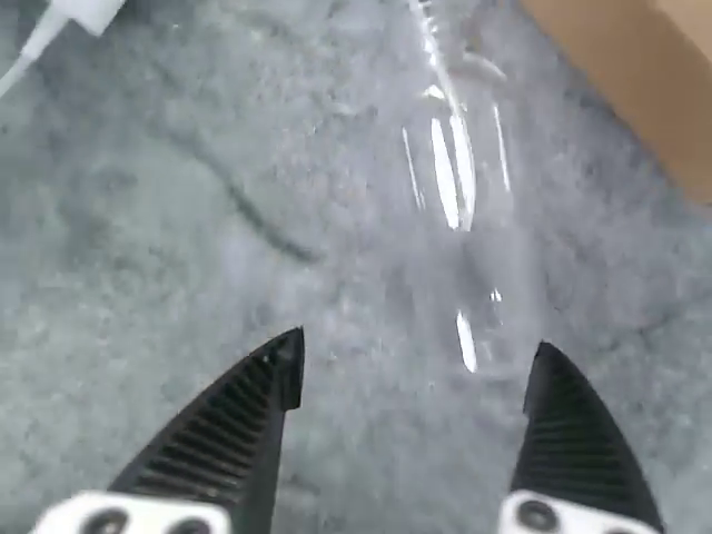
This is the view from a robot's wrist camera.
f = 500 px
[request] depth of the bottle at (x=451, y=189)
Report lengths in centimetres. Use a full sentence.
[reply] The estimated depth of the bottle at (x=451, y=189) from the camera is 17.4 cm.
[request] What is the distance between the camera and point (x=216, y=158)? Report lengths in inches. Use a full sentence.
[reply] Point (x=216, y=158) sits 6.6 in from the camera.
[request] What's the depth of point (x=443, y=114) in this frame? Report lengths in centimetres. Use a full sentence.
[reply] Looking through the camera, point (x=443, y=114) is about 16.9 cm away.
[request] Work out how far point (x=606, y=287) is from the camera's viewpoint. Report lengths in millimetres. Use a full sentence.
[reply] From where the picture was taken, point (x=606, y=287) is about 186 mm away.
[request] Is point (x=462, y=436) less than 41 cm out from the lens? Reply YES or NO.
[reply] YES
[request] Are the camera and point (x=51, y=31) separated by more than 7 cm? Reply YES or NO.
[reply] YES
